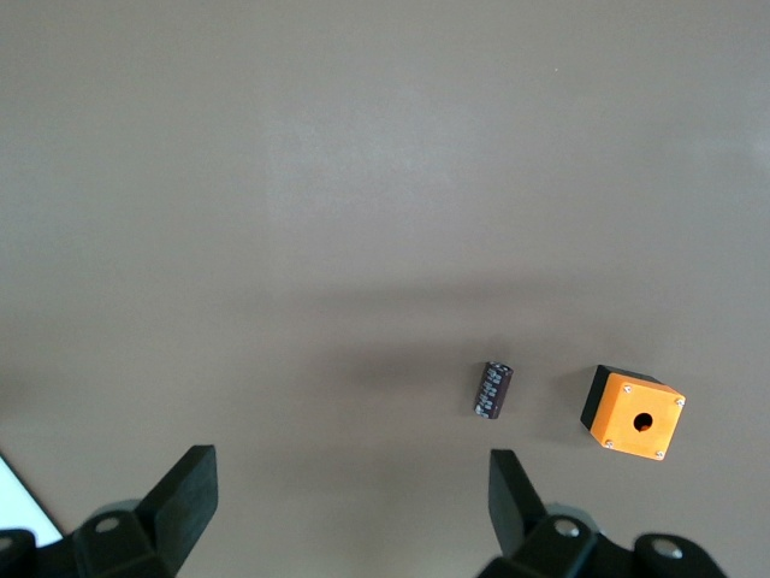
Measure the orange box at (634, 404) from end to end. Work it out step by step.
Actual span ~ 8.6 cm
Edge pixels: (619, 451), (643, 377)
Span in pixels = sqrt((643 - 619)**2 + (451 - 377)**2) = 78 px
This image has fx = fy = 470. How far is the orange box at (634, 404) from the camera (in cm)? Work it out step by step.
Depth = focal length * actual span / span in pixels = 470 * 8.6 / 78 = 51.8 cm
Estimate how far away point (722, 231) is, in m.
0.530
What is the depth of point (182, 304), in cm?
55.7
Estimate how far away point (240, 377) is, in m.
0.571
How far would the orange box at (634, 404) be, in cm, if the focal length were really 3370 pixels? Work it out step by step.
Depth = focal length * actual span / span in pixels = 3370 * 8.6 / 78 = 371.6 cm
